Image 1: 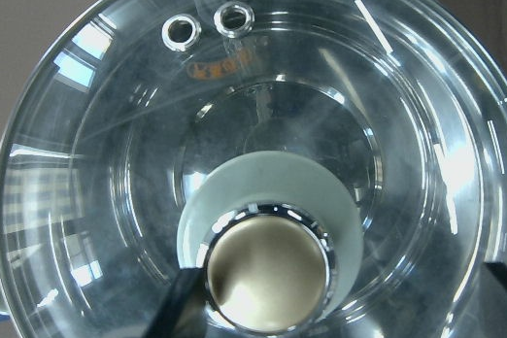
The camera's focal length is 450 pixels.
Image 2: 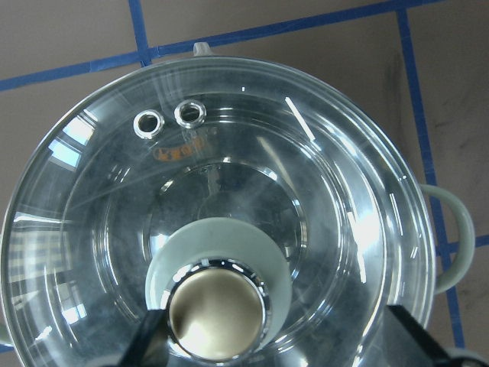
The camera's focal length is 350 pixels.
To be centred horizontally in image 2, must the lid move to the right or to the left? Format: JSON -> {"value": "right"}
